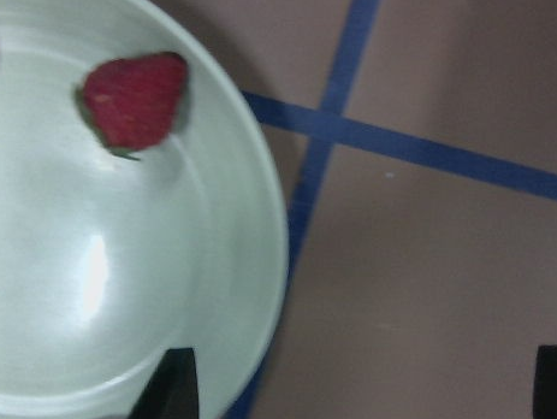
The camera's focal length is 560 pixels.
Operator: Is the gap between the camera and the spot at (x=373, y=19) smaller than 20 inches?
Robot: yep
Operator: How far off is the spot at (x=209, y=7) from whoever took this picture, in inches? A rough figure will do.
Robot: 8 inches
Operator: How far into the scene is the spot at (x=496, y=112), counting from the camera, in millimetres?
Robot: 203 millimetres
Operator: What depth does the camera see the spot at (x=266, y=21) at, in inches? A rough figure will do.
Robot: 8 inches
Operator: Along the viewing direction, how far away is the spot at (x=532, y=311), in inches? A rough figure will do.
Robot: 9 inches
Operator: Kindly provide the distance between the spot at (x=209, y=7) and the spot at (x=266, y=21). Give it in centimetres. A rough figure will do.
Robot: 2 centimetres
